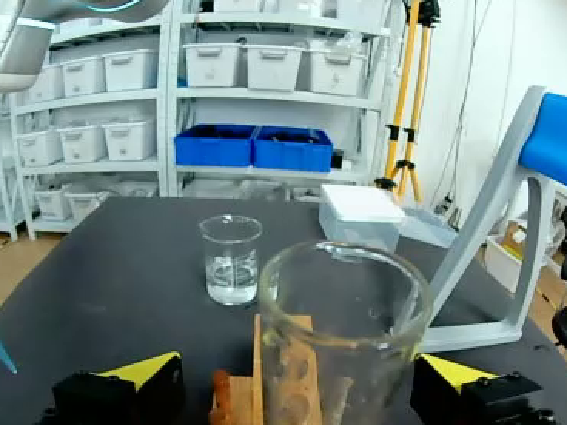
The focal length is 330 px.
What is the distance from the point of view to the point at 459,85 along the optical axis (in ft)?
6.872

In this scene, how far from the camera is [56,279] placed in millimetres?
351

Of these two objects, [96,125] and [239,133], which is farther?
[239,133]

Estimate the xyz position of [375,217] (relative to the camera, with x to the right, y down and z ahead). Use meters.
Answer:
(0.129, 0.006, 0.446)

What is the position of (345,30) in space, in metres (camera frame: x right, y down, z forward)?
(0.315, -0.982, 1.519)

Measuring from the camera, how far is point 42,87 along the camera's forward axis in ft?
5.079

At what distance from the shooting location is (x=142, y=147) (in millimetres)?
1746

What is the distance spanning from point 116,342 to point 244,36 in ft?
6.537

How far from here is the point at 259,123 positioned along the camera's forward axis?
86.67 inches

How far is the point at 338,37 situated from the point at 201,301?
76.46 inches

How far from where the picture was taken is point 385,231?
45.6 centimetres

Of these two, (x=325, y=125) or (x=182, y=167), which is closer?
(x=182, y=167)

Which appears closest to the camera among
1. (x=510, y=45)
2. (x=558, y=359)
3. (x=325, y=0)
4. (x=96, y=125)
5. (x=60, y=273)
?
(x=558, y=359)

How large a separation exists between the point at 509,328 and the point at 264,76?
152.3 centimetres

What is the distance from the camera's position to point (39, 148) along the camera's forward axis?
5.339 ft

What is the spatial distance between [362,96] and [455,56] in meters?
0.884

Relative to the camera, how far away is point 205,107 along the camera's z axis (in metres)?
2.137
